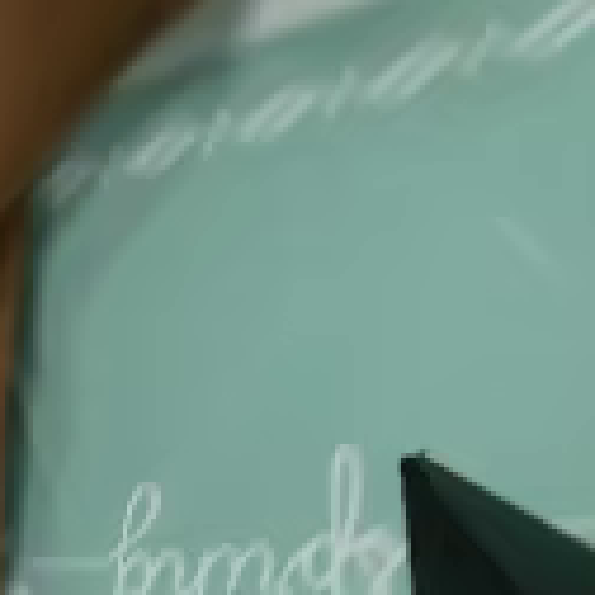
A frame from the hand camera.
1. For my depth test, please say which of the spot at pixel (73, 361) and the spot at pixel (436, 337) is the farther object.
The spot at pixel (73, 361)
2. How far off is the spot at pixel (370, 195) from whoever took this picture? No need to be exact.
0.27 metres
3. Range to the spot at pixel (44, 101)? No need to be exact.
0.30 metres
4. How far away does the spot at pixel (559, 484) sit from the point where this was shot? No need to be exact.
0.27 metres
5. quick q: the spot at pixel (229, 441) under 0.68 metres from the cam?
Yes
